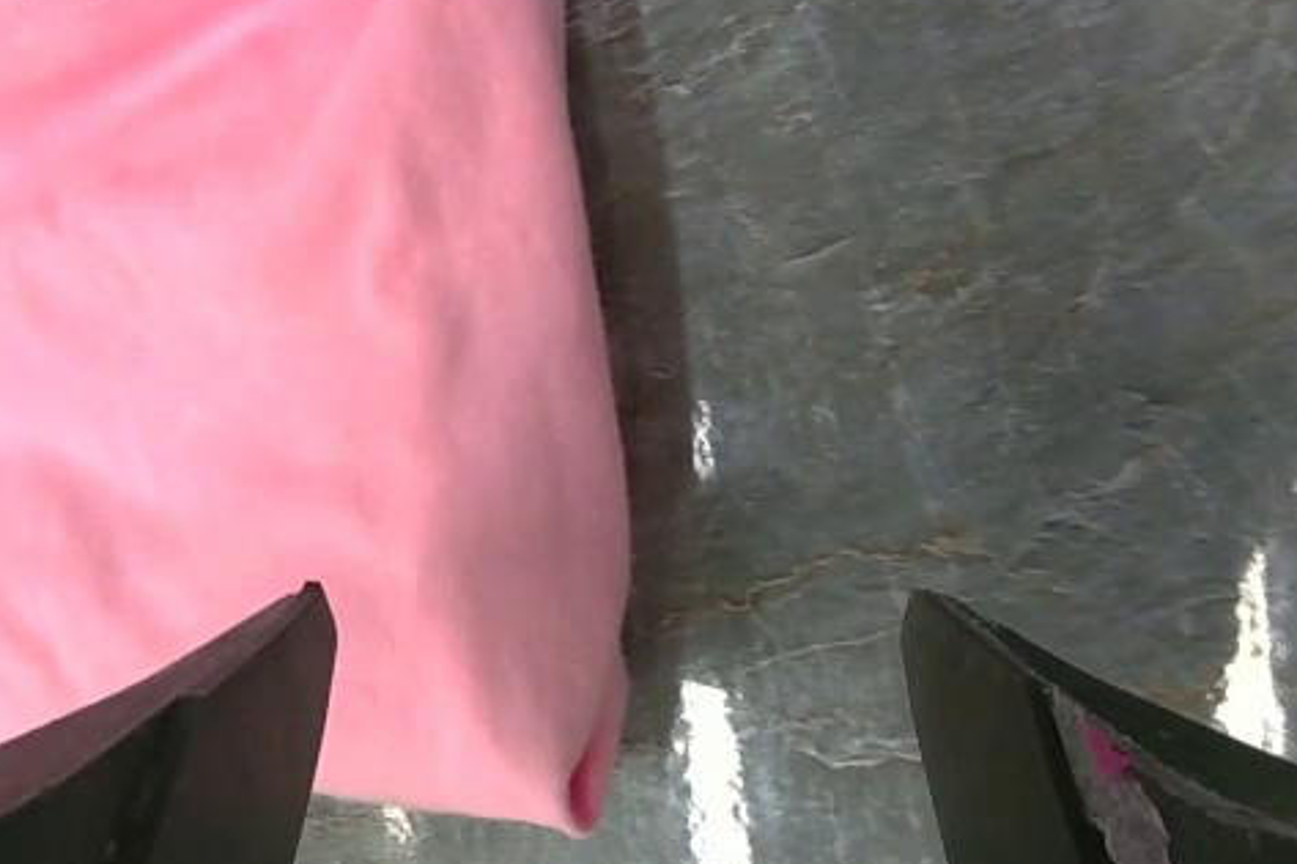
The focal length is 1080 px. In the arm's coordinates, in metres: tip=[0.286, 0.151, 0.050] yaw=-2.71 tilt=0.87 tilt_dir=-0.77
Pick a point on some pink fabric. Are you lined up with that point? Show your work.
Pink fabric: pixel (176, 281)
Going straight down, the gripper lands at: (704, 575)
Error right in the picture: about -0.085 m
Error up in the picture: about 0.050 m
Picture right, in the arm's axes = (cos(yaw), sin(yaw)) = (cos(-2.71), sin(-2.71)) = (-0.908, -0.418)
Picture up, in the arm's axes = (-sin(yaw), cos(yaw)) = (0.418, -0.908)
Move = error right * picture right + error up * picture up = -0.085 * (-0.908, -0.418) + 0.050 * (0.418, -0.908) = (0.098, -0.010) m
Target = tip + move = (0.286, 0.151) + (0.098, -0.010) = (0.384, 0.141) m
Distance to move = sqrt(0.098^2 + (-0.010)^2) = 0.099 m
Lined up (within 0.02 m)? 0.099 >= 0.02, so no
